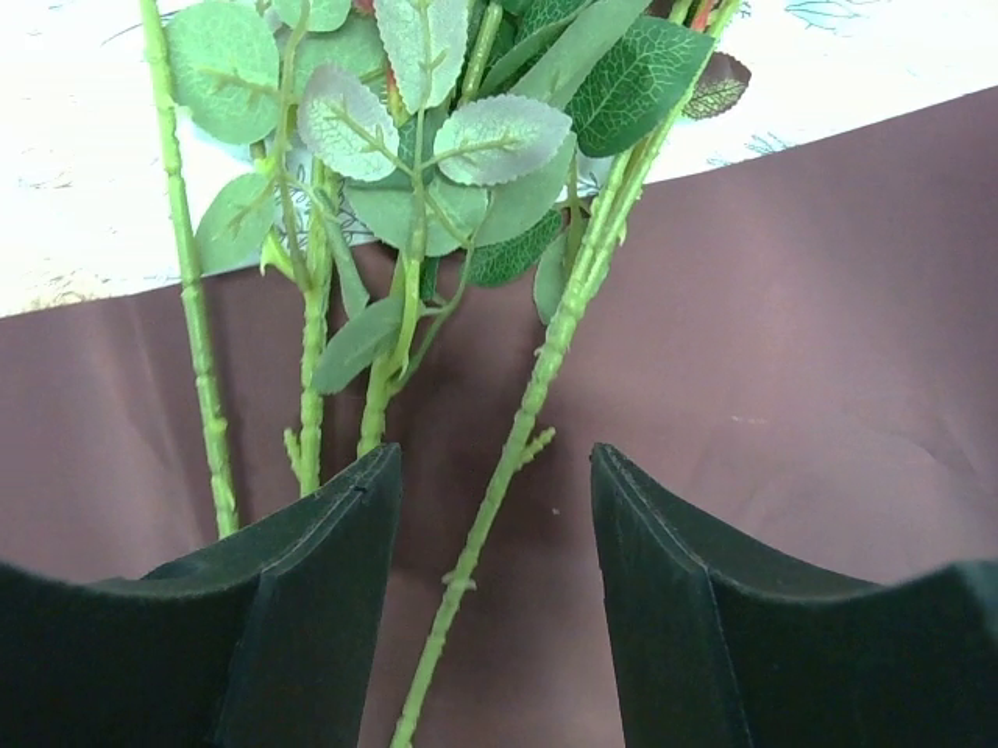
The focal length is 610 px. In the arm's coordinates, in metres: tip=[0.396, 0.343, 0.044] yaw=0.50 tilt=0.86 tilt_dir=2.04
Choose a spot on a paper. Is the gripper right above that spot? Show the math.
Paper: at (836, 66)
Spot straight below the gripper: (492, 446)
Gap right in the image ≈ 0.100 m
Gap up in the image ≈ 0.110 m
Image right, in the arm's axes = (cos(yaw), sin(yaw)) = (cos(0.50), sin(0.50)) = (0.878, 0.479)
Image up, in the arm's axes = (-sin(yaw), cos(yaw)) = (-0.479, 0.878)
Move = gap right × image right + gap up × image up = 0.100 × (0.878, 0.479) + 0.110 × (-0.479, 0.878) = (0.035, 0.144) m
Target = tip + move = (0.396, 0.343) + (0.035, 0.144) = (0.431, 0.487) m
Length of the move = √(0.035² + 0.144²) = 0.148 m
Lined up (within 0.02 m)? 0.148 ≥ 0.02, so no
